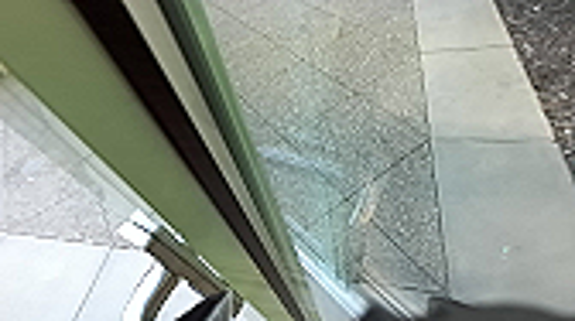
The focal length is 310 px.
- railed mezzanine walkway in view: 0
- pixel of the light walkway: (491, 172)
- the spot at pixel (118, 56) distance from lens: 12 cm
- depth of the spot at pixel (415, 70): 138 cm
